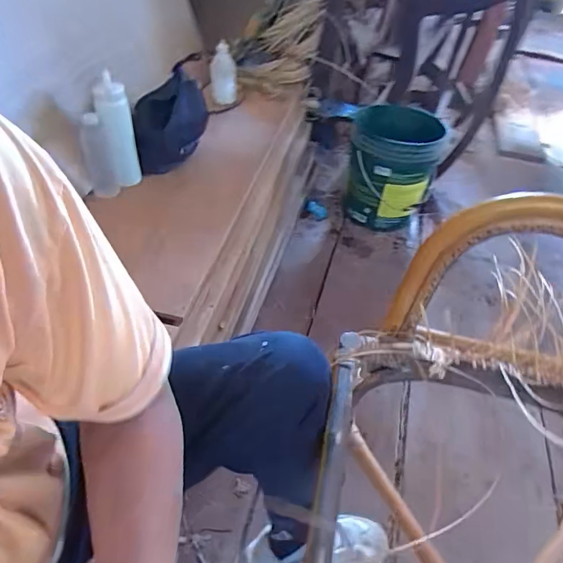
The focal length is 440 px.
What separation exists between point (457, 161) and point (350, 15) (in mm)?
675

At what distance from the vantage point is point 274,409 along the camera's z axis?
52.1 cm

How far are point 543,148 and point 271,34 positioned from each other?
1.437 meters

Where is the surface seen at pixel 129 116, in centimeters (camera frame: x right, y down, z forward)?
(-32.2, -34.9, 93.1)

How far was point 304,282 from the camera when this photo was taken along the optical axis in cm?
139.3

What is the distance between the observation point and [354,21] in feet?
5.129

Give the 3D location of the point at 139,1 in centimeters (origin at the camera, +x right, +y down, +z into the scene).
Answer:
(-35.6, -70.1, 109.9)

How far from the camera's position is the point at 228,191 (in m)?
1.059

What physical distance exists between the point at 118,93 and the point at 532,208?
0.787m

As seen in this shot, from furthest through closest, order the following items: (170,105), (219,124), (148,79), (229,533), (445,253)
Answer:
(219,124), (148,79), (170,105), (229,533), (445,253)

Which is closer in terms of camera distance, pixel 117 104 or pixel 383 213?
pixel 117 104

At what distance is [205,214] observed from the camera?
0.986 meters

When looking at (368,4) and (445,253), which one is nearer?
(445,253)

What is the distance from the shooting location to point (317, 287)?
1.385 metres

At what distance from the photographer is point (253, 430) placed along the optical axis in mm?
527

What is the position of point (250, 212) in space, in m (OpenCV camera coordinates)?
(-0.075, -0.167, 1.069)

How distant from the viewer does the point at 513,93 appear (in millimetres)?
2224

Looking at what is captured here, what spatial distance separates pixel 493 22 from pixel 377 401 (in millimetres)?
1827

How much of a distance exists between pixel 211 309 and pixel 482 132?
1.694 meters

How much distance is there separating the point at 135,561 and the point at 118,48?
3.983 feet

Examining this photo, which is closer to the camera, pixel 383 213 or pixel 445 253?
pixel 445 253

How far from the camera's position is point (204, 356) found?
1.649ft

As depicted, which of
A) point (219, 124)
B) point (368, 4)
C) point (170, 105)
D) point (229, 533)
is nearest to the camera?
point (229, 533)
